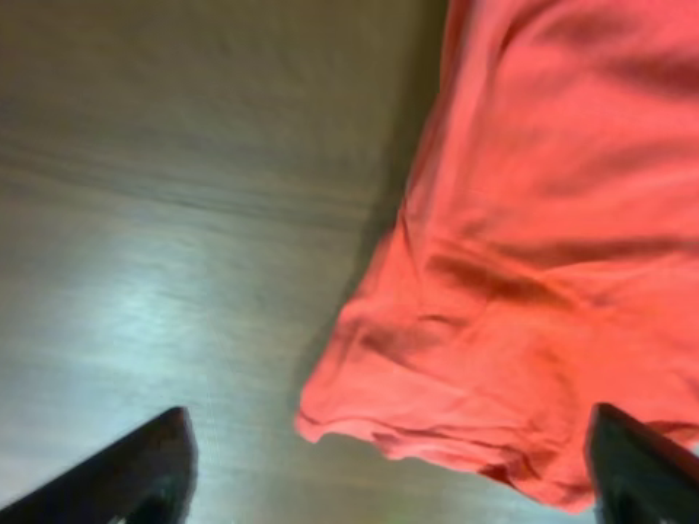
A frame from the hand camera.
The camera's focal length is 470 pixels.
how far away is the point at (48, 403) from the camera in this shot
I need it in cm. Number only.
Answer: 30.9
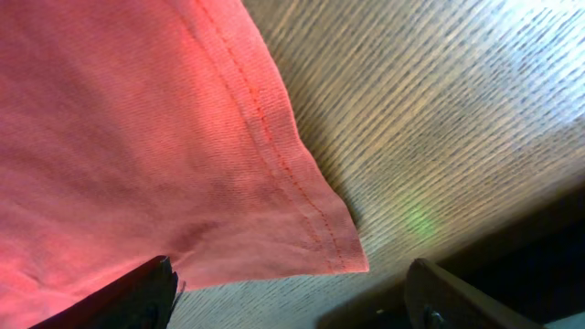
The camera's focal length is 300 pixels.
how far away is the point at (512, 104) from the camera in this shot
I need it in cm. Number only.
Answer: 8.0
